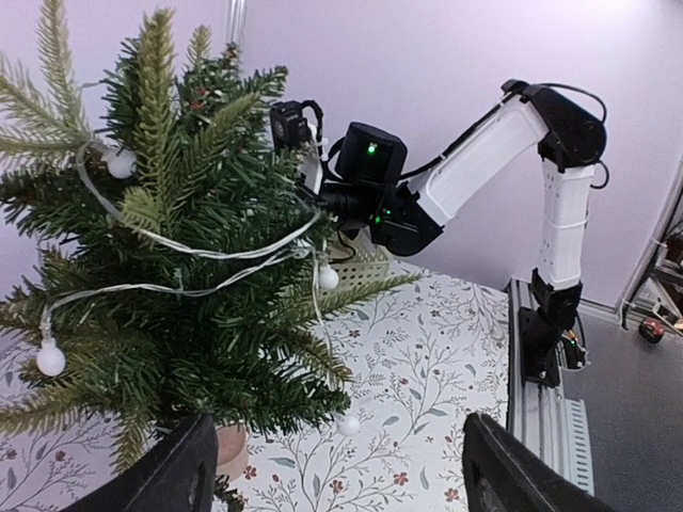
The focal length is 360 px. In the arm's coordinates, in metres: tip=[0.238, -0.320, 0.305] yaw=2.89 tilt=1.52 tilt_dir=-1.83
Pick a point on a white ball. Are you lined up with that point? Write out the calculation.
White ball: pixel (50, 360)
Going straight down, the gripper lands: below the image
Gap right in the image: about -0.139 m
Gap up in the image: about 0.034 m
Image right, in the arm's axes = (cos(yaw), sin(yaw)) = (cos(2.89), sin(2.89)) = (-0.969, 0.249)
Image up, in the arm's axes = (-sin(yaw), cos(yaw)) = (-0.249, -0.969)
Move = gap right * image right + gap up * image up = -0.139 * (-0.969, 0.249) + 0.034 * (-0.249, -0.969) = (0.126, -0.068) m
New position = tip + move = (0.238, -0.320) + (0.126, -0.068) = (0.364, -0.388) m
Distance to move = sqrt(0.126^2 + (-0.068)^2) = 0.143 m
Lined up (within 0.02 m)? 0.143 >= 0.02, so no
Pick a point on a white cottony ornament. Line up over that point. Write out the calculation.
White cottony ornament: pixel (122, 162)
Going straight down, the gripper lands: below the image
Gap right in the image: about -0.108 m
Gap up in the image: about 0.089 m
Image right, in the arm's axes = (cos(yaw), sin(yaw)) = (cos(2.89), sin(2.89)) = (-0.969, 0.249)
Image up, in the arm's axes = (-sin(yaw), cos(yaw)) = (-0.249, -0.969)
Move = gap right * image right + gap up * image up = -0.108 * (-0.969, 0.249) + 0.089 * (-0.249, -0.969) = (0.082, -0.113) m
New position = tip + move = (0.238, -0.320) + (0.082, -0.113) = (0.320, -0.433) m
Distance to move = sqrt(0.082^2 + (-0.113)^2) = 0.140 m
Lined up to begin with (within 0.02 m)? 0.140 >= 0.02, so no
